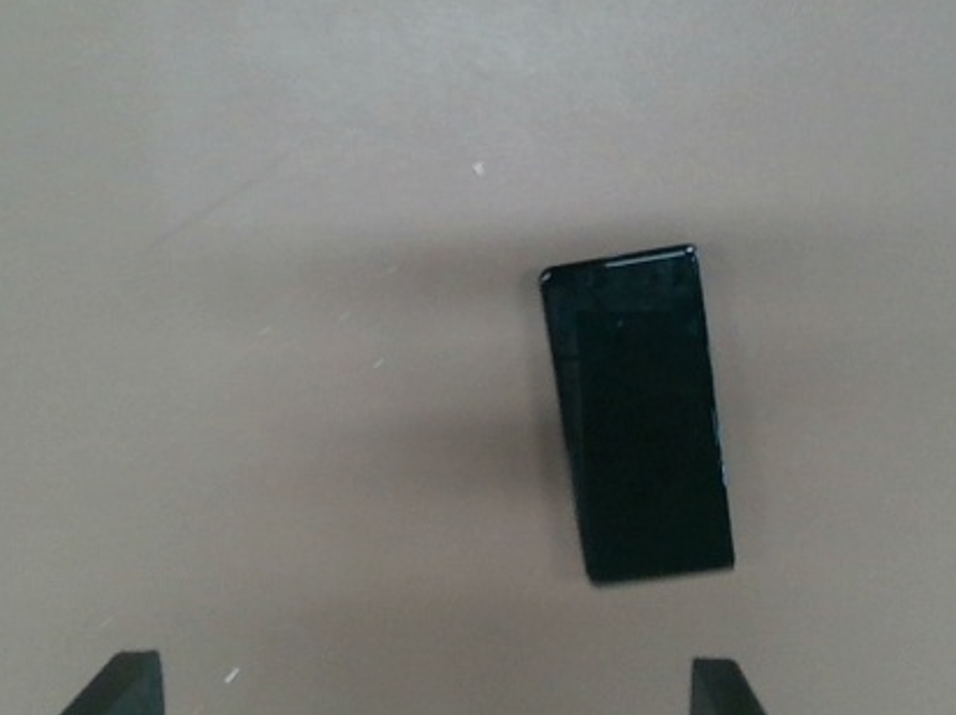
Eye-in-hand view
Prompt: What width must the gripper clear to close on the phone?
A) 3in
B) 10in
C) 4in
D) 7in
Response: A

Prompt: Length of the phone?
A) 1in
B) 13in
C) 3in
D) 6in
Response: D

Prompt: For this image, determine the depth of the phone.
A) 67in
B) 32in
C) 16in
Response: C

